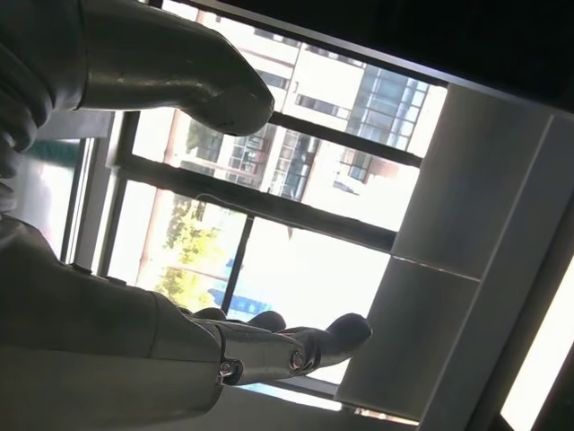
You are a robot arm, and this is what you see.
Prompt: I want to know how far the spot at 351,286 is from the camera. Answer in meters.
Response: 1.965 meters

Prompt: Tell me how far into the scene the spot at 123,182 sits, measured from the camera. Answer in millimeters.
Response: 1844 millimeters

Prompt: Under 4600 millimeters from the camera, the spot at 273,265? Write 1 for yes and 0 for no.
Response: 1

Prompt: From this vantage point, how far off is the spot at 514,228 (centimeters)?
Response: 163.3 centimeters

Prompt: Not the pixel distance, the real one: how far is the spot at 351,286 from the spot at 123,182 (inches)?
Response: 48.7 inches

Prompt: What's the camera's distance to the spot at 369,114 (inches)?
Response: 69.2 inches

